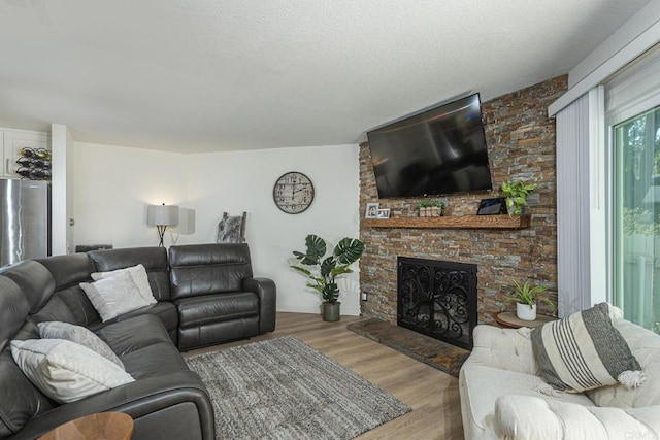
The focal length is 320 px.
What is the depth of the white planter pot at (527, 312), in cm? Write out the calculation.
Opposite edges: (516, 311), (536, 311)
Actual size ≈ 14.9 cm
Apparent size = 536 - 516 = 20 px
Distance from the camera = focal length × actual size / apparent size = 320 × 14.9 / 20 = 238.4 cm
